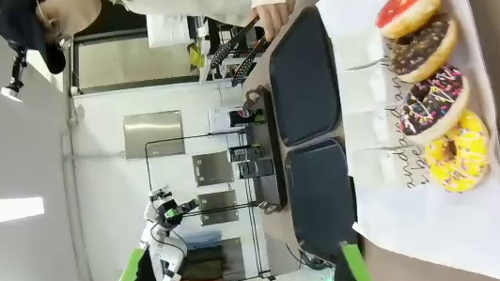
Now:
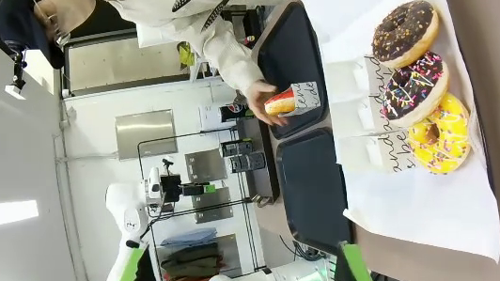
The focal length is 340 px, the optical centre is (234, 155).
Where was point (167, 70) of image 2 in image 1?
[177, 70]
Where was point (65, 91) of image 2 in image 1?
[74, 89]
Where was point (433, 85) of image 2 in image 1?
[453, 101]
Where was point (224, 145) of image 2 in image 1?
[232, 150]
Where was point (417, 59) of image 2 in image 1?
[436, 73]
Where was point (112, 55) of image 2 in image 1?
[122, 54]
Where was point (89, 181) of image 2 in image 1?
[96, 180]
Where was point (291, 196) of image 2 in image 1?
[299, 205]
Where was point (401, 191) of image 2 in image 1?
[414, 207]
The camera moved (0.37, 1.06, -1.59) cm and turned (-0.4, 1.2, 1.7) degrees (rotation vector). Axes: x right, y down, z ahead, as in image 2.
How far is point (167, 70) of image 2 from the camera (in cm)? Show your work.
Match in image 1: (177, 70)
Lens distortion: small
Without the rotation = (177, 70) rotated by (0.4, -1.2, -1.7) degrees = (167, 69)
Disparity in y = 69 - 70 = -1 px, too small to triangulate
Depth ~ 475.0 cm
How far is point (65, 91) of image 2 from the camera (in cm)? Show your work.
Match in image 1: (74, 89)
Lens distortion: too large to triangulate
Depth ~ 446.9 cm
